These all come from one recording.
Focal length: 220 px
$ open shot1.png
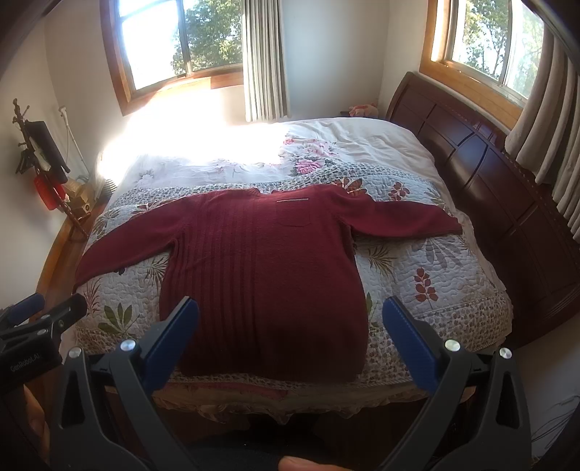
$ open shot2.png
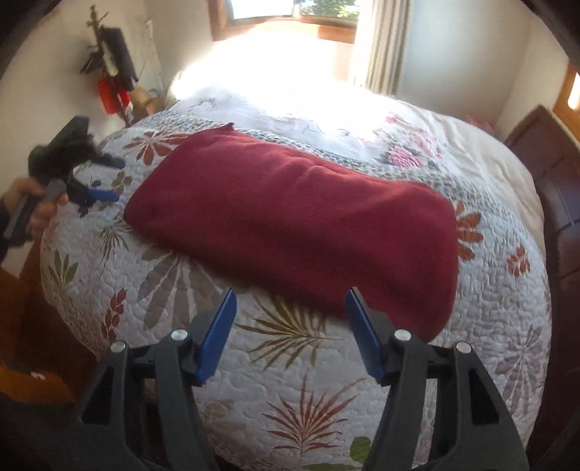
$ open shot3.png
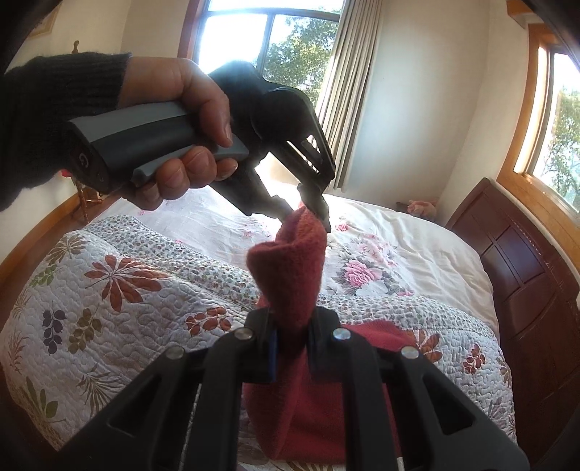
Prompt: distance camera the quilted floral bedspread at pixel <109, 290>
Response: approximately 297 millimetres

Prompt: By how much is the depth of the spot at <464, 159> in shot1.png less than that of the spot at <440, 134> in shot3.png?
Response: 582 millimetres

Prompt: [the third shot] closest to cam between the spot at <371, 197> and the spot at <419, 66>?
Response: the spot at <419, 66>

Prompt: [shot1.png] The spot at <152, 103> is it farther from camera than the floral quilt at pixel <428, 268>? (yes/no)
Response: yes

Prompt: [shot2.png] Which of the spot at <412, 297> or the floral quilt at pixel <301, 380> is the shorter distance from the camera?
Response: the floral quilt at pixel <301, 380>

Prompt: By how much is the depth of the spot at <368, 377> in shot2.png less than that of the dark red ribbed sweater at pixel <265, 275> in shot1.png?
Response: 255 millimetres

